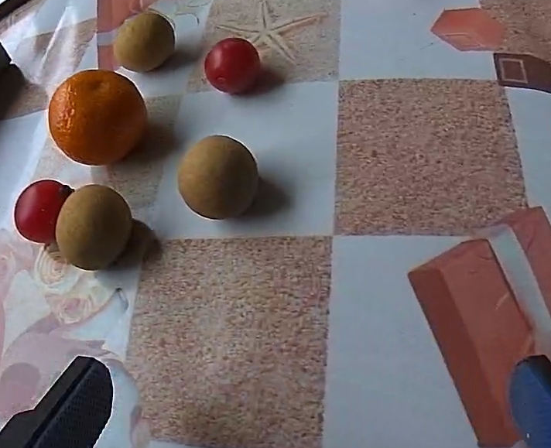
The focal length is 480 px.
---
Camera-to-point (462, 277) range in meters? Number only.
0.133

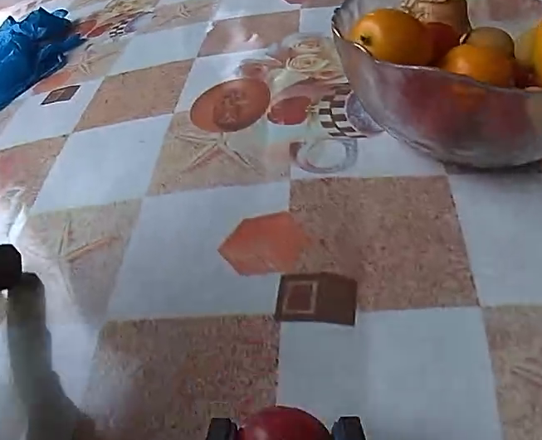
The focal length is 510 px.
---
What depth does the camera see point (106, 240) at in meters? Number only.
0.204

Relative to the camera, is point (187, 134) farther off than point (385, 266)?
Yes.

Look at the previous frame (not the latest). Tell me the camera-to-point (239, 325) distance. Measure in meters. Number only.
0.139

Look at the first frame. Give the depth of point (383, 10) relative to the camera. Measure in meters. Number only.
0.193

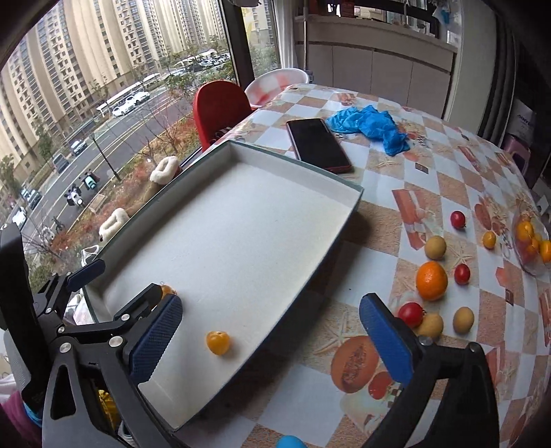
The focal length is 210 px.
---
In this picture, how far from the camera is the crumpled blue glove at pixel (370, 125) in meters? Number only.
0.308

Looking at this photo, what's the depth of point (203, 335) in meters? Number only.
0.172

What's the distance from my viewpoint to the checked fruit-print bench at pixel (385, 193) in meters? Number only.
0.247

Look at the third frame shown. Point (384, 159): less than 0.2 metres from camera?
No.

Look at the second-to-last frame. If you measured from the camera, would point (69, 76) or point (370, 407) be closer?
point (370, 407)

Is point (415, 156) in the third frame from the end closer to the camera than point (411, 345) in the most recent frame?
No.

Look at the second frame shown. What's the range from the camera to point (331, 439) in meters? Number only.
0.112

